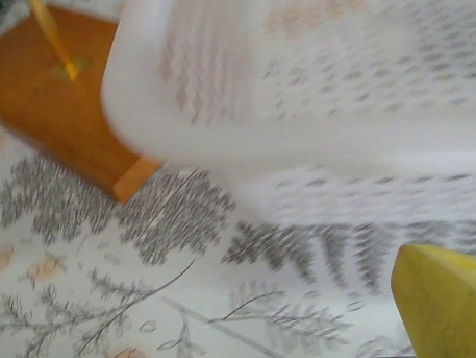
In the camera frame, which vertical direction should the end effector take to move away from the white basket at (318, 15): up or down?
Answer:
down
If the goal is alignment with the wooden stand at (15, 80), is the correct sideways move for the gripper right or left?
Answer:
left
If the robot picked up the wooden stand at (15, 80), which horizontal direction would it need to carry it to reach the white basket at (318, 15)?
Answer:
right
